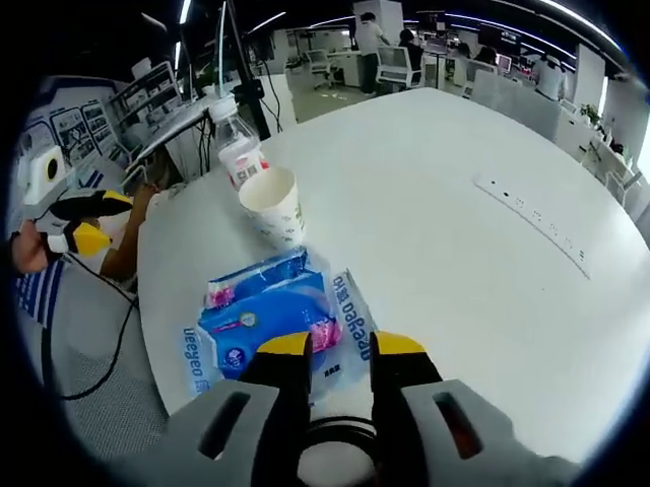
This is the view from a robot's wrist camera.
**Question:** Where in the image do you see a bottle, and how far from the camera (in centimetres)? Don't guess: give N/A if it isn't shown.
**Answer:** (236, 148), 20.9 centimetres

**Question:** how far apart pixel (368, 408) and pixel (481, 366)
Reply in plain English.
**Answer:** Between pixel (368, 408) and pixel (481, 366), the distance is 11.8 centimetres.

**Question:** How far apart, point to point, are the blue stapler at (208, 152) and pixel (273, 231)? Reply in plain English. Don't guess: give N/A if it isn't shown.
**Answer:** N/A

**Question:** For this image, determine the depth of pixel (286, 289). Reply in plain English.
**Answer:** Seen from the camera, pixel (286, 289) lies at a depth of 18.8 centimetres.

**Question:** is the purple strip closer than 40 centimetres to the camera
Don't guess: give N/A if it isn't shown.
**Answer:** N/A

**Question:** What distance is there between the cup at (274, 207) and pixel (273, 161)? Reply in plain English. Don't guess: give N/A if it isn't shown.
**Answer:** From the cup at (274, 207) to pixel (273, 161) it is 25.3 centimetres.

